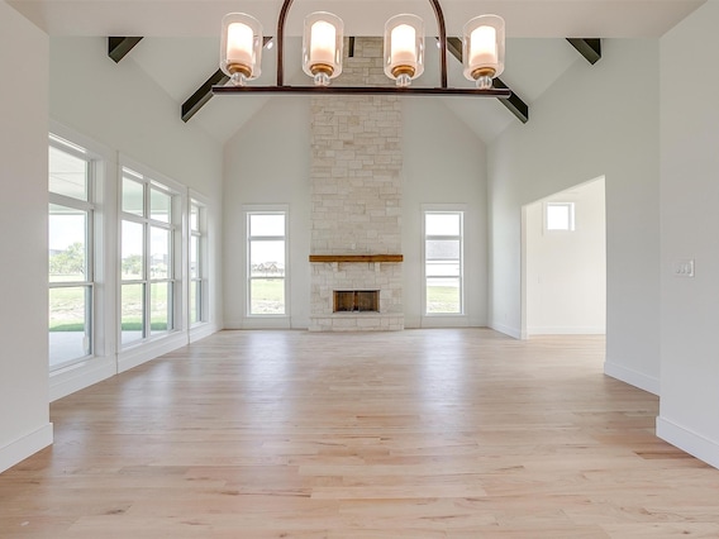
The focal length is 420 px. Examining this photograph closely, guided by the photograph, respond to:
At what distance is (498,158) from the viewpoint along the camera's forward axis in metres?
7.49

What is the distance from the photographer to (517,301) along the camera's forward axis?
21.9ft

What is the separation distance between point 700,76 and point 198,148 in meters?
6.35

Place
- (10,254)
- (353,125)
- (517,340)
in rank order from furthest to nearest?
(353,125)
(517,340)
(10,254)

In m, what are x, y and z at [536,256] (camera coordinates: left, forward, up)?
(-2.97, 7.05, 0.22)

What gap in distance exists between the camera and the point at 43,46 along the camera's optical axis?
2596 mm

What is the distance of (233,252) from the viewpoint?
26.1ft

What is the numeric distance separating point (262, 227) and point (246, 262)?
744 millimetres

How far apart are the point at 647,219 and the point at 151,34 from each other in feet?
13.8

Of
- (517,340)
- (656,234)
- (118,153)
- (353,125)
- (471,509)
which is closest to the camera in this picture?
(471,509)

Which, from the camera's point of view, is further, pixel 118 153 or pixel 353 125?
pixel 353 125

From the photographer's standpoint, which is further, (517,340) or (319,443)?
(517,340)

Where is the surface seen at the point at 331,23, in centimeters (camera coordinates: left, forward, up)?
(11, 161, 94)

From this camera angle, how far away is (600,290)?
7.00 m

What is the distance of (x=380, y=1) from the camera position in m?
2.31

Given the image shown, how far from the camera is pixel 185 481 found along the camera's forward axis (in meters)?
2.17

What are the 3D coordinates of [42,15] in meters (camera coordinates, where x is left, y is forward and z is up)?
(1.82, 2.43, 1.46)

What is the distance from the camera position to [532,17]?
2.41m

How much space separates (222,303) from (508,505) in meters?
6.79

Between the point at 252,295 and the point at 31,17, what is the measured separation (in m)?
5.95

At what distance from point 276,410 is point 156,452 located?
0.93m

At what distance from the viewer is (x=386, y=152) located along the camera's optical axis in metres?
7.88
